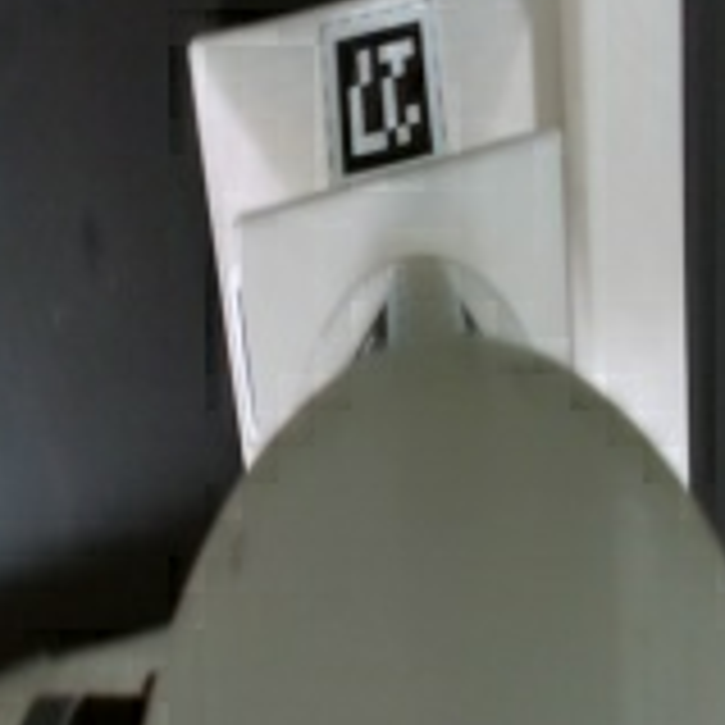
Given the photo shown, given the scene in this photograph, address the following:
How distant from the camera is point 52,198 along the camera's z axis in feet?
0.62

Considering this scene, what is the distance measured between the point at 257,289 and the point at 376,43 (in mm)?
57

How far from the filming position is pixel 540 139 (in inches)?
4.80

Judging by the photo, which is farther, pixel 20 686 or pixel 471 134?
pixel 20 686

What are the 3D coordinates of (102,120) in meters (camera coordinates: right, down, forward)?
(-0.065, -0.034, 0.185)

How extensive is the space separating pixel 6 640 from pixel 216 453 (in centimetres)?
6.9

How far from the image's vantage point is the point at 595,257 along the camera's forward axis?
15.8 cm

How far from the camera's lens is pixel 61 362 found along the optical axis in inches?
7.72

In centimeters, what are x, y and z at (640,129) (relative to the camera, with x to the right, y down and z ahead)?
(5.9, -2.8, 15.2)

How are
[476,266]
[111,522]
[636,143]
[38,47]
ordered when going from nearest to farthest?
[476,266] < [636,143] < [38,47] < [111,522]

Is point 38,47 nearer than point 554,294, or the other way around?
point 554,294

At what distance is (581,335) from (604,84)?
36 mm

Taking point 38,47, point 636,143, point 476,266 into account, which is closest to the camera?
point 476,266

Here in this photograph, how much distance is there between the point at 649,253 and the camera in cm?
15.7

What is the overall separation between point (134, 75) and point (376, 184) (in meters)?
0.09

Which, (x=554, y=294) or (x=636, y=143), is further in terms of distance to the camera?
(x=636, y=143)

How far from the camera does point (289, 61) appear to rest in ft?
0.56

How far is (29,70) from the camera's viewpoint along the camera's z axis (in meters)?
0.18

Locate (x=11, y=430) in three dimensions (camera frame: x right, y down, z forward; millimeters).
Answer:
(-95, 10, 200)

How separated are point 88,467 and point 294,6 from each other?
0.09 meters

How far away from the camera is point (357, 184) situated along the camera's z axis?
12.6cm

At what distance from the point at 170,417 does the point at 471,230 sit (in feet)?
0.34

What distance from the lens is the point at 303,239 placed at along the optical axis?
0.415 ft
